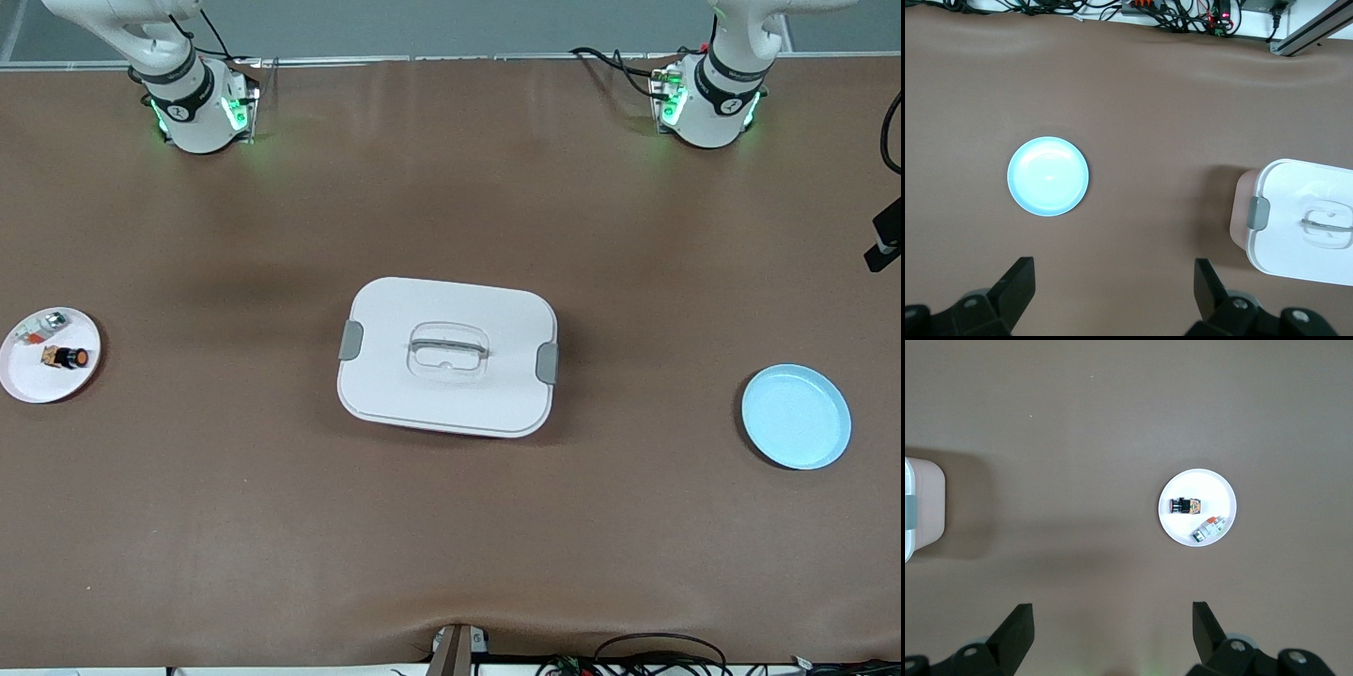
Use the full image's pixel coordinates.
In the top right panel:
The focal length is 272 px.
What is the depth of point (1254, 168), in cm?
69.7
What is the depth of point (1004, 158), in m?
0.64
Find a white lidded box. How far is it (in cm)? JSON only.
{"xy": [1296, 210], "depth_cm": 54.2}
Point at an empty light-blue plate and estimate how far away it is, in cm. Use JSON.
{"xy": [1048, 175], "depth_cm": 64.4}
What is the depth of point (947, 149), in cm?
62.5
